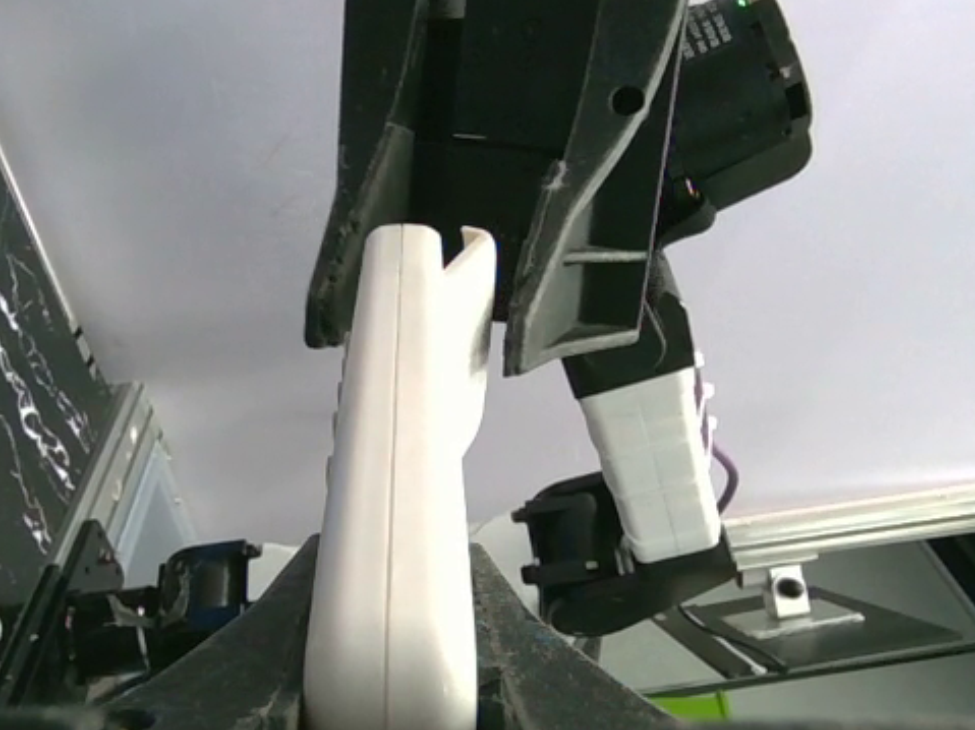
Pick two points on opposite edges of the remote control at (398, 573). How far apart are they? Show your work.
Actual size ≈ 1.6 cm
Opposite edges: (314, 569), (471, 578)
Size in pixels = √((471 − 314)² + (578 − 569)²) = 157 px
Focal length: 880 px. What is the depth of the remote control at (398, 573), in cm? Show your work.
Depth = focal length × actual size ÷ size in pixels = 880 × 1.6 ÷ 157 = 9.0 cm
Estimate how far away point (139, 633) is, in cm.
60.8
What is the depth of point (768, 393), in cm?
87.2
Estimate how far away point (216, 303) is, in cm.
79.8
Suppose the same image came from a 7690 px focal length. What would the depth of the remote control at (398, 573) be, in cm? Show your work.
Depth = focal length × actual size ÷ size in pixels = 7690 × 1.6 ÷ 157 = 78.4 cm
